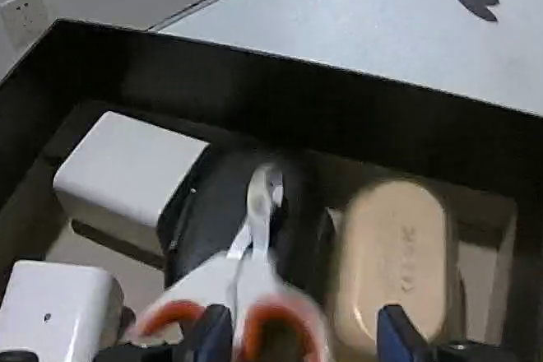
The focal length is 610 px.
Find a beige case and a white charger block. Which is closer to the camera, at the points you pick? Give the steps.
Beige case: at (394, 239), depth: about 19.7 cm
White charger block: at (115, 183), depth: about 22.4 cm
Depths: 19.7 < 22.4
Closer to the camera: beige case
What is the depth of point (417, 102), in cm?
20.9
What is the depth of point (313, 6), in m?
0.350
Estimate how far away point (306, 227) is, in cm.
21.4
